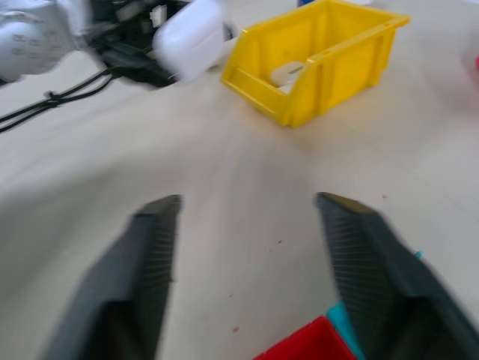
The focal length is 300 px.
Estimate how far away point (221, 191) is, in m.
0.269
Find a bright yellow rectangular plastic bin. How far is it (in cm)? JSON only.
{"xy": [345, 25], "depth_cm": 37.1}
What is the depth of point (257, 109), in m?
0.353
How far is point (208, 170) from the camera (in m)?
0.291
